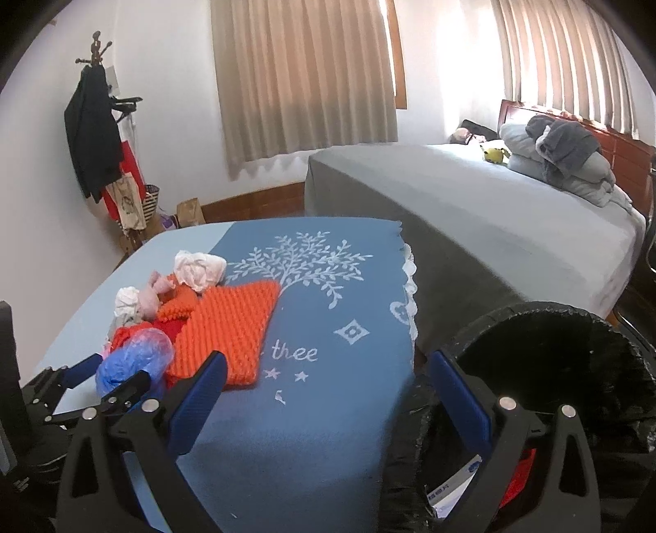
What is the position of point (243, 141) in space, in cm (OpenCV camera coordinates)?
(-69.3, -111.9, 173.9)

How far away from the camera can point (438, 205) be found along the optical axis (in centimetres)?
62.6

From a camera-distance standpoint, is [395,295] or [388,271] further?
[388,271]

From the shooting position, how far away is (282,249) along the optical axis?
0.388 m

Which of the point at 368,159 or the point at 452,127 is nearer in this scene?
the point at 368,159

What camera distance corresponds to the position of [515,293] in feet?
1.177

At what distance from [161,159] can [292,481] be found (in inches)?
92.08

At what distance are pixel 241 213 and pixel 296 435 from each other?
2219 mm

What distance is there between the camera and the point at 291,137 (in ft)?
6.000

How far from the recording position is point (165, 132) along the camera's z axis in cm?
149.1

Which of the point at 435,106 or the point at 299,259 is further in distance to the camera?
the point at 435,106

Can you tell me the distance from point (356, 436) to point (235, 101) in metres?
2.155

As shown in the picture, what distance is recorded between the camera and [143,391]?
0.140 metres

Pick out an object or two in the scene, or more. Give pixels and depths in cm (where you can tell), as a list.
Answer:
- blue cloth (328,368): 20.9 cm
- white carton (454,487)
- black-lined bin (573,368)

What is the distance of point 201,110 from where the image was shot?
4.953 feet

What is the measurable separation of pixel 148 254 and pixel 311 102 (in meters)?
1.893

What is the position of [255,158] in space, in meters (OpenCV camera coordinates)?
(-0.600, -0.989, 1.827)

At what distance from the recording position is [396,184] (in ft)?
2.641
